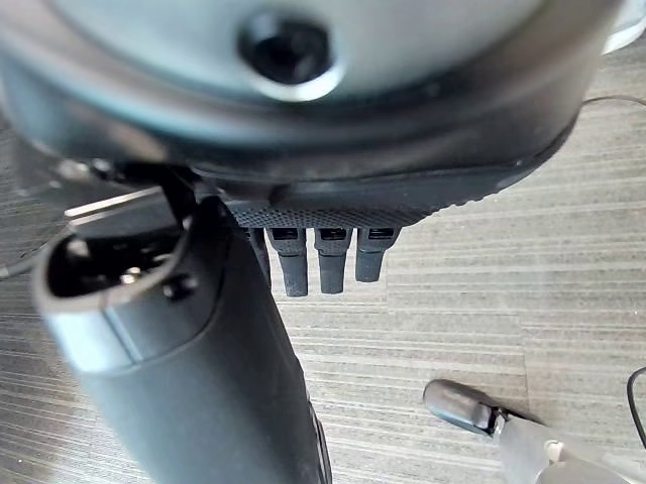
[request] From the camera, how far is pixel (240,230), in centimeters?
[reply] 6.8
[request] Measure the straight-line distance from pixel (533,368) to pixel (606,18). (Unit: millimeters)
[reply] 666
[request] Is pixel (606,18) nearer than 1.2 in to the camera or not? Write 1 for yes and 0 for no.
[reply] 0
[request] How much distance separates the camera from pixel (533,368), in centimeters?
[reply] 55.8
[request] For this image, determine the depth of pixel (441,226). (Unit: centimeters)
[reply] 65.2
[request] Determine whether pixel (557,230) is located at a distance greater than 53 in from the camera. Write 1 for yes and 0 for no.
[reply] 0
